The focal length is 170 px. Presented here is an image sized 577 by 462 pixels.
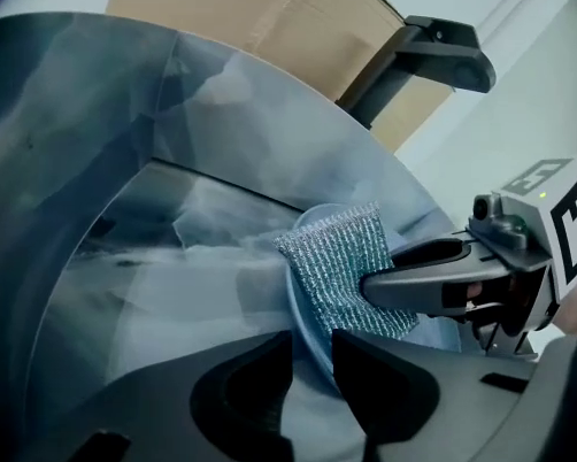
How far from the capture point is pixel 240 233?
164mm

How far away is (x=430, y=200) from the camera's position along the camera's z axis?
23.6cm

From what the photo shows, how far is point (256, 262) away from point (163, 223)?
0.084 m

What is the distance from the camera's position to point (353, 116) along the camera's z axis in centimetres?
19.1

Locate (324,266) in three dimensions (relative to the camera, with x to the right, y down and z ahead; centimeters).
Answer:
(2.7, 2.6, 12.7)

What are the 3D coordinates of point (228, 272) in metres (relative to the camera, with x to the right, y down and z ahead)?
(-0.047, 0.032, 0.130)

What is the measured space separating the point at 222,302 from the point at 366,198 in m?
0.218

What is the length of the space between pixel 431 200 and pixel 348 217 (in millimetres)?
225

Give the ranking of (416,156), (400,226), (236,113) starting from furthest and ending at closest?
(416,156)
(400,226)
(236,113)

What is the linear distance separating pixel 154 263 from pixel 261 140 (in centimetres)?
14.4

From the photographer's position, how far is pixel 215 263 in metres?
0.130

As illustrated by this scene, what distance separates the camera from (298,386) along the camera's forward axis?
94 millimetres

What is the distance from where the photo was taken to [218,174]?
19.1cm

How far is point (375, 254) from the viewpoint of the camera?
12.6cm

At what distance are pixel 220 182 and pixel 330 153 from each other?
130mm

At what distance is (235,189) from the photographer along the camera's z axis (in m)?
0.205

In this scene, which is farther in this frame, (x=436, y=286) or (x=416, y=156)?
(x=416, y=156)

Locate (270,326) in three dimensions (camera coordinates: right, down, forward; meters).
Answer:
(-0.014, 0.070, 0.117)

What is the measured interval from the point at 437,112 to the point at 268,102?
360 millimetres

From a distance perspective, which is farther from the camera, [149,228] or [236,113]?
[236,113]

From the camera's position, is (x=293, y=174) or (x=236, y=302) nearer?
(x=236, y=302)

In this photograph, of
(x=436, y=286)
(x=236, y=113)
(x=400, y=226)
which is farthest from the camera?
(x=400, y=226)

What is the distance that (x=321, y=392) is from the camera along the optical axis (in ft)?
0.314
